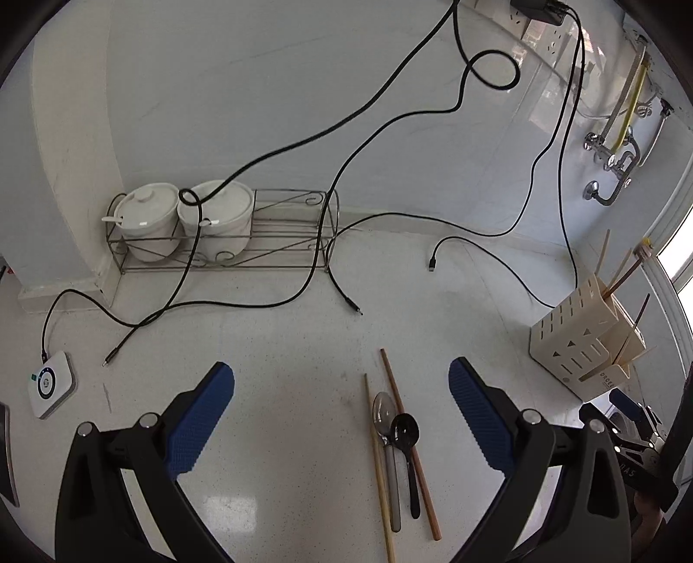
The range from the camera to the brown chopstick near 422,481 is 22.6 cm.
Looking through the camera, the light chopstick near 378,467 is about 23.1 cm away.
Point 309,480 appears at a camera distance of 21.2 cm.
Looking through the camera, point 194,373 is about 24.8 cm away.
The scene depth at the metal spoon near 383,415 is 25.9 cm.
Between point 303,237 and point 322,339, the greater distance from the camera belongs to point 303,237.
The range from the camera to point 227,118 is 26.2 cm.
Point 423,479 has a depth from the camera of 22.8 cm.
